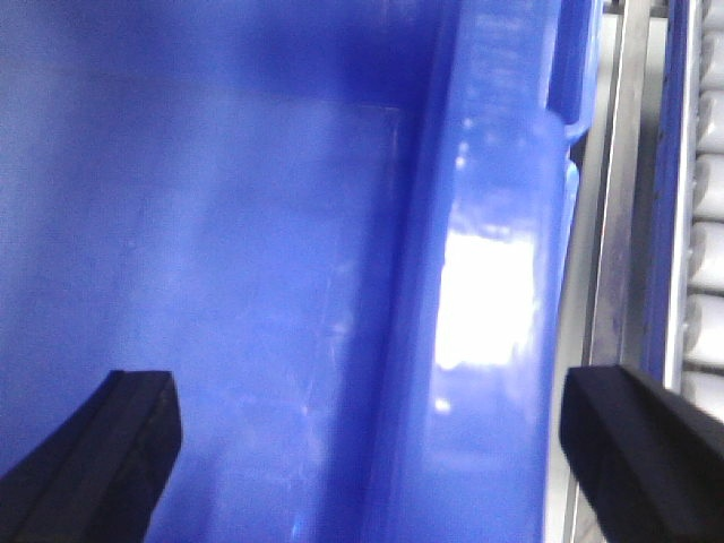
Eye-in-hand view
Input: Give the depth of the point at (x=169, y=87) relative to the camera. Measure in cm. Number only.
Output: 30.5
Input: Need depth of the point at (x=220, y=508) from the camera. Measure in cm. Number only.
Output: 24.4
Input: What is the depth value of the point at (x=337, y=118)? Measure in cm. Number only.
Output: 29.5
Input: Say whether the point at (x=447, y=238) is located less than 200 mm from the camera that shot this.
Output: yes
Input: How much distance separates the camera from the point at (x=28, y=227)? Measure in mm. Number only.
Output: 284
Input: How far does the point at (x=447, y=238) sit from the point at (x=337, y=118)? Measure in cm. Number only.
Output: 20.3
